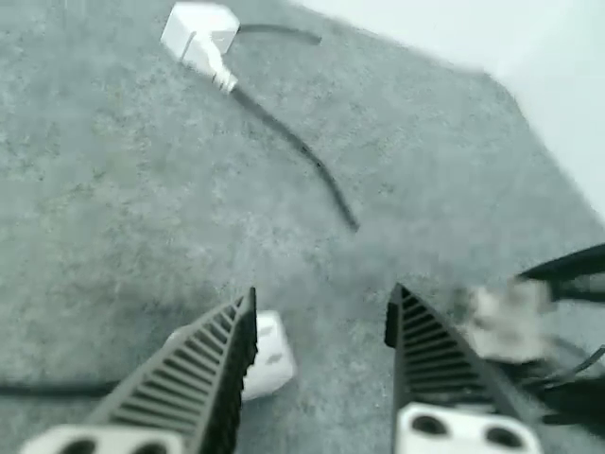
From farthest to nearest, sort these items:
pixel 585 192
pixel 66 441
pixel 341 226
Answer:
pixel 585 192 → pixel 341 226 → pixel 66 441

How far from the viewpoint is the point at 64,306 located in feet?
0.546

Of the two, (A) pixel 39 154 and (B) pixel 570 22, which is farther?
(B) pixel 570 22

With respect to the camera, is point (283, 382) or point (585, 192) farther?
point (585, 192)

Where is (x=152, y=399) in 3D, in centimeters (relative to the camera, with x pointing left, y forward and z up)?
(2.9, 8.3, -3.3)

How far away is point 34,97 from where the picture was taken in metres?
0.216

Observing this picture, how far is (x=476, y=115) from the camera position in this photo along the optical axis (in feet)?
1.817

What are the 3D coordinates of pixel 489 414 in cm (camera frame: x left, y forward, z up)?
(-3.5, 7.9, -3.4)

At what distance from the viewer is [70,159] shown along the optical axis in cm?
20.6

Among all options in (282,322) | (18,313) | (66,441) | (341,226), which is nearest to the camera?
(66,441)

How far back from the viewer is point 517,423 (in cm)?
7.6

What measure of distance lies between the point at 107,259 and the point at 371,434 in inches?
5.76

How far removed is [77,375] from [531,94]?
0.730 meters

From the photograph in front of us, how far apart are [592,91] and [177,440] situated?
0.720 meters

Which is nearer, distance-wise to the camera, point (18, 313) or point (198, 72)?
point (18, 313)

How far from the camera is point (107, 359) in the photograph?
0.536ft

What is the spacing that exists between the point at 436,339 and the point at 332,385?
0.117m

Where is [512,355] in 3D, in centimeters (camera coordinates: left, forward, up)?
(-6.7, 13.5, -4.0)

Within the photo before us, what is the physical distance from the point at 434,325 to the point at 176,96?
0.740 feet

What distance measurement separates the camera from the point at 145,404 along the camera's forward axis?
8.1 centimetres

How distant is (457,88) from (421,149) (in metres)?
0.222

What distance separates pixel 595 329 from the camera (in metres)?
0.386

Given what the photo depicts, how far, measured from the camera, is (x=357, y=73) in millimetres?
435
